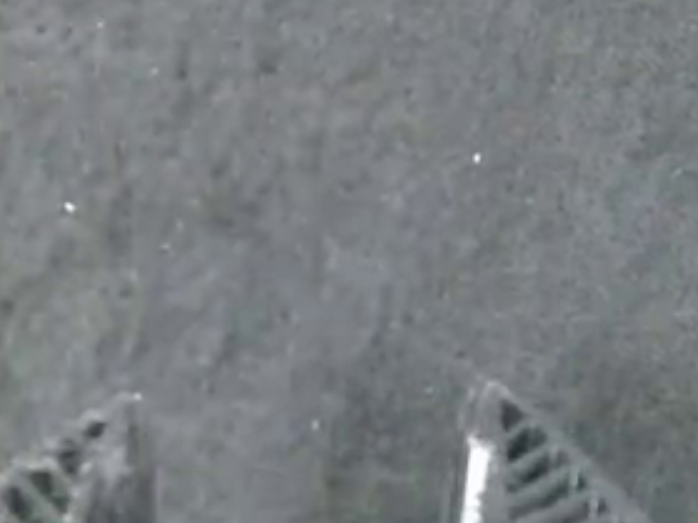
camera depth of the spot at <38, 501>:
4.2 in
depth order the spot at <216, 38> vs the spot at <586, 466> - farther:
the spot at <216, 38>
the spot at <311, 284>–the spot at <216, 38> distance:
1.5 in
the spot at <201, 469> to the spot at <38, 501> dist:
1.8 in
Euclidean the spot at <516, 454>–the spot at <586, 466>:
0.4 in
